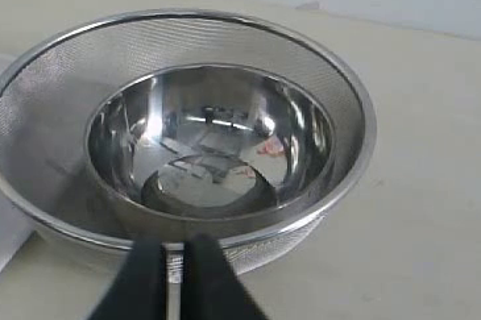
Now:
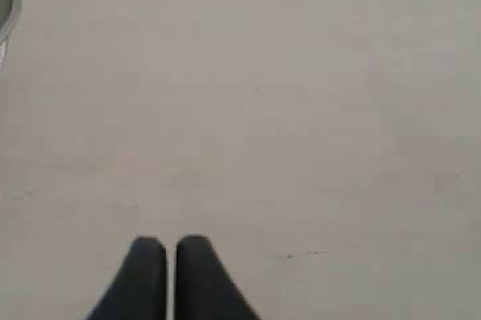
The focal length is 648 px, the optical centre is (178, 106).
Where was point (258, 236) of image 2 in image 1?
out of view
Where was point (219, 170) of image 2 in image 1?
out of view
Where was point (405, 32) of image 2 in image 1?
out of view
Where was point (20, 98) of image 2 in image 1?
[341, 223]
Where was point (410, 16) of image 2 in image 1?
out of view
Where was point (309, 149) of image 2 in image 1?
out of view
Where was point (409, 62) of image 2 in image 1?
out of view
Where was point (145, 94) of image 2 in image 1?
out of view
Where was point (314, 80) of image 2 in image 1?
out of view
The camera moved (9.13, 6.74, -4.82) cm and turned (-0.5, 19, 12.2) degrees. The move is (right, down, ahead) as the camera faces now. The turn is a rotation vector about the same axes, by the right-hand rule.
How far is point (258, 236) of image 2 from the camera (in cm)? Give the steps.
Same point in image 1: out of view, so can't triangulate
Estimated depth ≈ 36.0 cm
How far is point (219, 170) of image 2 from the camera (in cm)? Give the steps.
Same point in image 1: out of view, so can't triangulate
Estimated depth ≈ 40.7 cm
